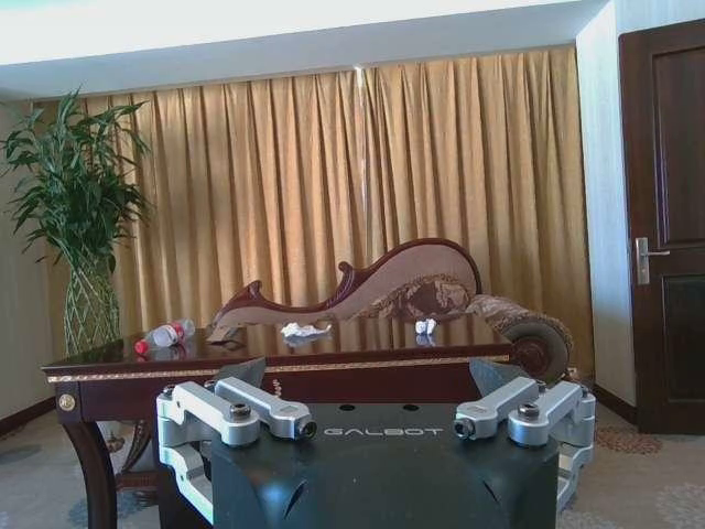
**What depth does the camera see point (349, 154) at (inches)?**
125.4

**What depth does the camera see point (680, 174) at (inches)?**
84.0

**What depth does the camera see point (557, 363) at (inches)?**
68.5

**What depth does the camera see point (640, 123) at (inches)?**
85.3

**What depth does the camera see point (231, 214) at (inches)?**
128.8

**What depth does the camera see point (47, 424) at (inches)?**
116.5

